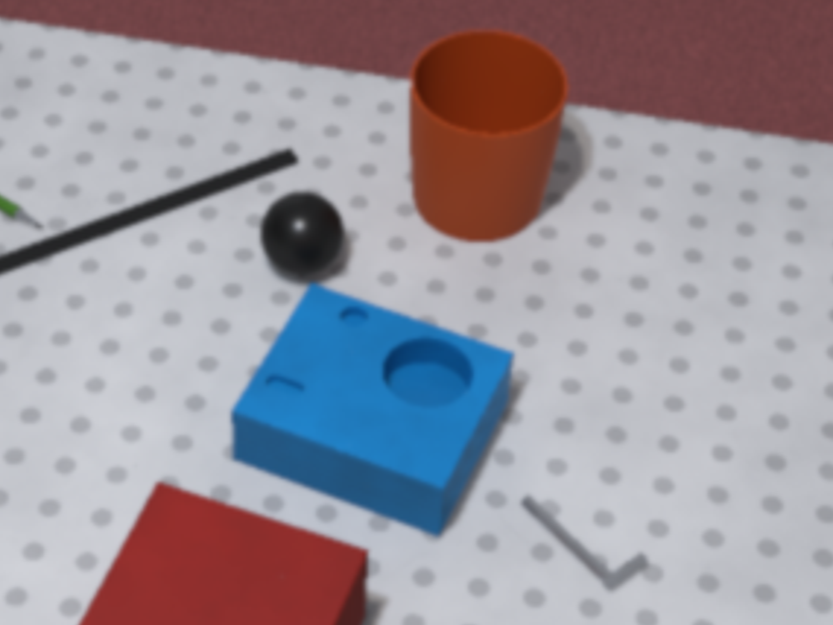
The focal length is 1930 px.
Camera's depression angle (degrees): 48
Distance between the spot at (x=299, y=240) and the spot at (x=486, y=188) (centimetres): 9.7
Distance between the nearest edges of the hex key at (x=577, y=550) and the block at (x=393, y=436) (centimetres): 2.7
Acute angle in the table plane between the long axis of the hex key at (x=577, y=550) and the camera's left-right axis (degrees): 50
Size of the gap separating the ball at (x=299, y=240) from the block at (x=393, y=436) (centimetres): 2.6
